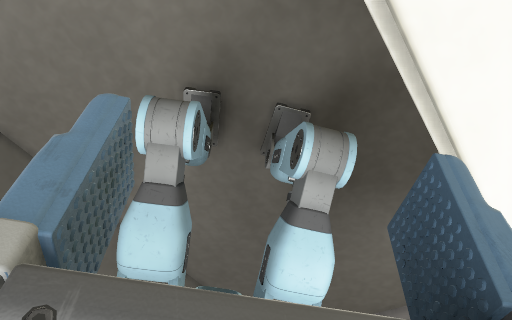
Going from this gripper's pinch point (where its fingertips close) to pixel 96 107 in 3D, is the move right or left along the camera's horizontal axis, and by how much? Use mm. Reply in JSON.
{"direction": "left", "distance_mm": 50}

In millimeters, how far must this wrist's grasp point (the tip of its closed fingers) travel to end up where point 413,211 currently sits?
48

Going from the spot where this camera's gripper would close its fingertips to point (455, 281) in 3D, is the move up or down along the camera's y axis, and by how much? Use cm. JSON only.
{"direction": "down", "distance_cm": 2.8}

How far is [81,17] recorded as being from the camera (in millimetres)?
1160

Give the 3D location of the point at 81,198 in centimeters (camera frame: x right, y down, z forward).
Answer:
(-3.9, 0.9, 8.7)

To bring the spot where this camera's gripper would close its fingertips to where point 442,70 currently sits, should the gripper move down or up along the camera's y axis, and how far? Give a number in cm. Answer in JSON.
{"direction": "up", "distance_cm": 7.1}

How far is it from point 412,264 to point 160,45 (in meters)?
1.200

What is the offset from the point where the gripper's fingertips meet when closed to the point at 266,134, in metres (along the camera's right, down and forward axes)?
(0.031, -0.094, 1.243)

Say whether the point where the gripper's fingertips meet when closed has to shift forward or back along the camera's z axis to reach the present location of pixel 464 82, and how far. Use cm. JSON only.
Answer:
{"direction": "forward", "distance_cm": 16.9}

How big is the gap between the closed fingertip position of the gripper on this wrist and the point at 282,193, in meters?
1.474

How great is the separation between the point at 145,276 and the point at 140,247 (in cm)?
7.2

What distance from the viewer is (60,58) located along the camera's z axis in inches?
49.31

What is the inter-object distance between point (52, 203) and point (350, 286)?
2.102 metres

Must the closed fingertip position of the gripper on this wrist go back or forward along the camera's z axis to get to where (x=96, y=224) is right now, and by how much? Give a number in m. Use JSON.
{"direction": "back", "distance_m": 0.029}

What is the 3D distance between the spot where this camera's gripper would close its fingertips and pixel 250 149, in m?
1.323

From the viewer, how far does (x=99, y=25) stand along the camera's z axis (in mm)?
1173

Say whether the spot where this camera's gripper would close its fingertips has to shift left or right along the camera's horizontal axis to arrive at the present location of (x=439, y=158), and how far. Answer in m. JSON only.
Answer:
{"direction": "right", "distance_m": 0.051}

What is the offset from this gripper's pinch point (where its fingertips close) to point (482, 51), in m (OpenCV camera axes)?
(0.160, -0.083, 0.153)

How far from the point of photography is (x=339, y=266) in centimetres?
190.2

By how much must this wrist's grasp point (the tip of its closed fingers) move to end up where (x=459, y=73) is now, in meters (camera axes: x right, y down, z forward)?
(0.149, -0.069, 0.165)
